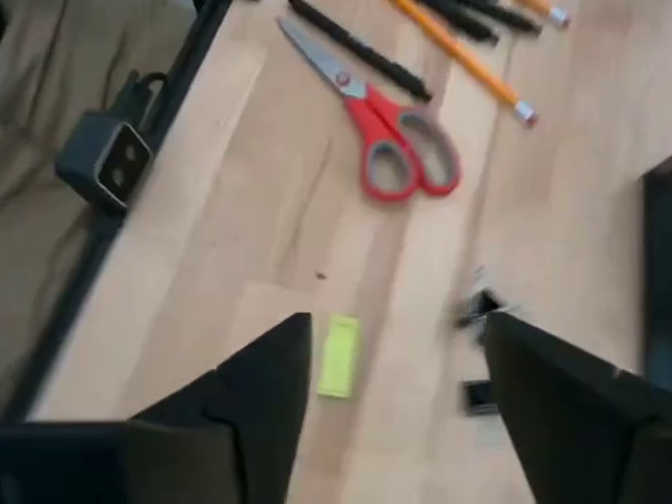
1. Check whether the pencil seen at (x=433, y=30) sits less than 600 millimeters away from the jaw tips.
A. Yes
B. No
A
2. Can you tell how far the scissors is from the camera?
A. 78 millimeters
B. 326 millimeters
C. 160 millimeters
B
3. Work out how much the end effector should move sideways and vertically to point at the scissors.
A. right 27 millimeters / up 17 millimeters
B. left 27 millimeters / up 17 millimeters
A
